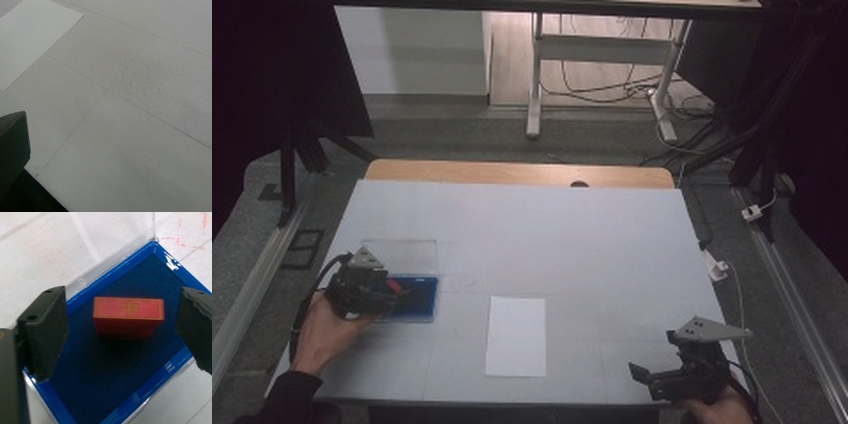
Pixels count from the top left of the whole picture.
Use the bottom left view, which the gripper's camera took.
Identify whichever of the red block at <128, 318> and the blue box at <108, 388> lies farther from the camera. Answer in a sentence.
Measured from the camera, the farther of the red block at <128, 318> and the blue box at <108, 388> is the blue box.
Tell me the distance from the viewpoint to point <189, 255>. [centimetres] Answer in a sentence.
Point <189, 255> appears at a camera distance of 16.4 cm.
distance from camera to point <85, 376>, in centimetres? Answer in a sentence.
Seen from the camera, point <85, 376> lies at a depth of 12.0 cm.
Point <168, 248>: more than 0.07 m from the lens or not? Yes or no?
Yes.
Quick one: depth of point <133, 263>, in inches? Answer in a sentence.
The z-distance from the camera to point <133, 263> is 5.7 in.
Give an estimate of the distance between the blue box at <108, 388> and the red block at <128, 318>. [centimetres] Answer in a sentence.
Between the blue box at <108, 388> and the red block at <128, 318>, the distance is 5.2 cm.
